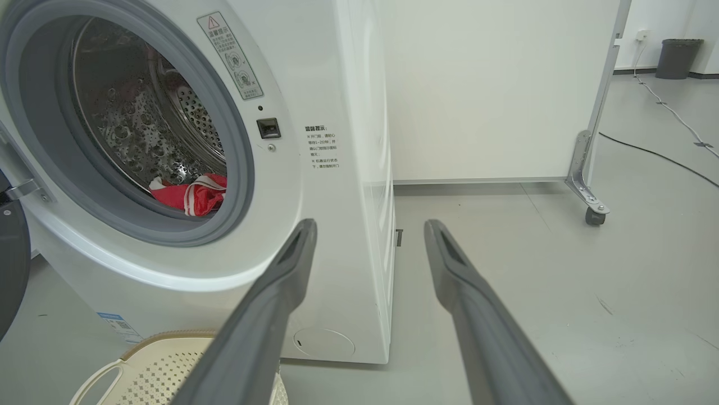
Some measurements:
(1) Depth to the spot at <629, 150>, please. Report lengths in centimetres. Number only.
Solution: 114.2
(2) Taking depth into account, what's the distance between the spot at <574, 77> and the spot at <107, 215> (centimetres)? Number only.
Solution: 104.4
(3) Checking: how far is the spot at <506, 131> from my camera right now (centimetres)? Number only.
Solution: 81.3
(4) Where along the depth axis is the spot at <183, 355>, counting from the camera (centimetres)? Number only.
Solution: 48.7
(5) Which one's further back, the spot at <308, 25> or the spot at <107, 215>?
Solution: spot at <107, 215>
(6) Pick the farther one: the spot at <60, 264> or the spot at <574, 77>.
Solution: spot at <574, 77>
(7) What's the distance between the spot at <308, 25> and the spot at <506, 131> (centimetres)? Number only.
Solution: 77.0
